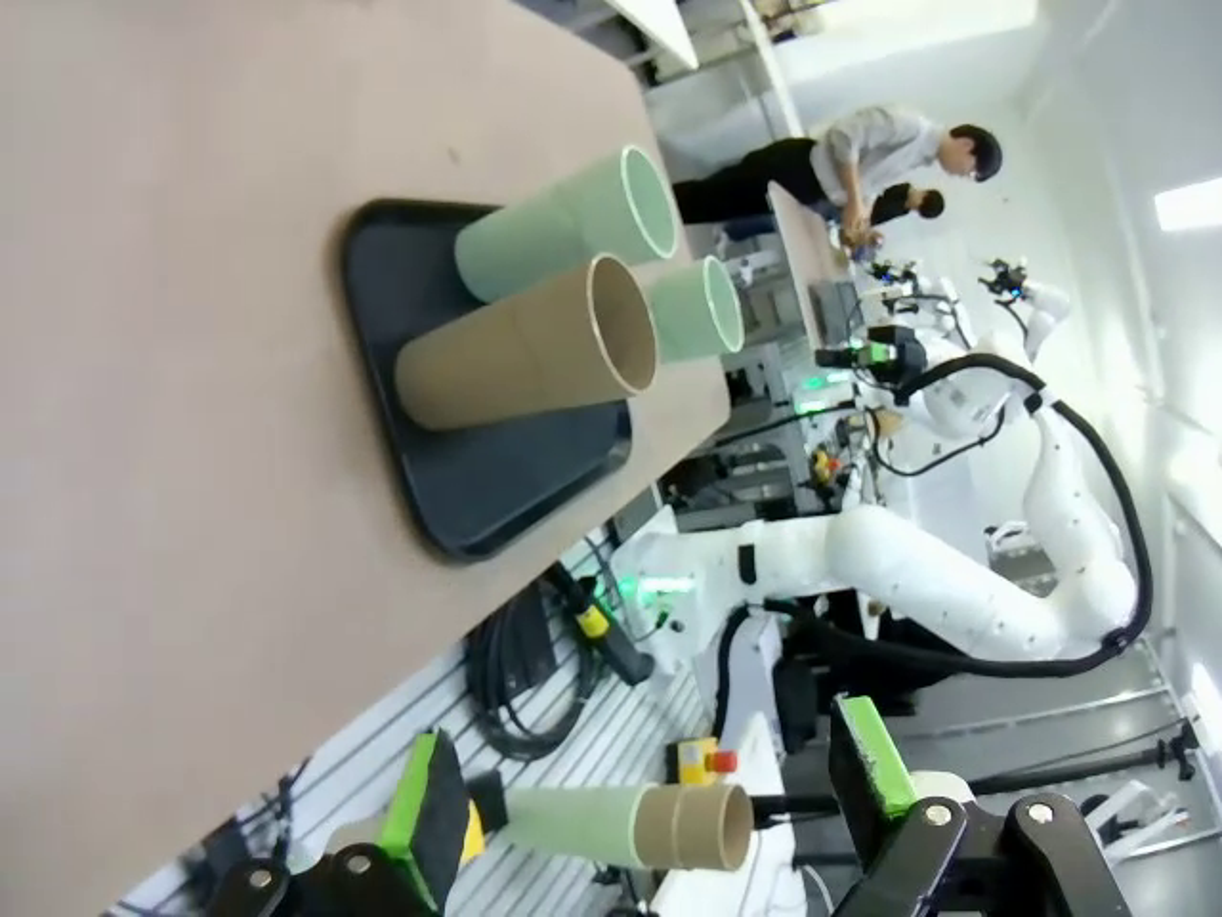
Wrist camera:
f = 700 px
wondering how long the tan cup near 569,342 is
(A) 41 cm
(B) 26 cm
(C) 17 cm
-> C
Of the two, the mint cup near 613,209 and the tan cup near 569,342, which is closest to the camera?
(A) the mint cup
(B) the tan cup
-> B
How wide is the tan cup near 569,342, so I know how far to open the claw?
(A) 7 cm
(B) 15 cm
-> A
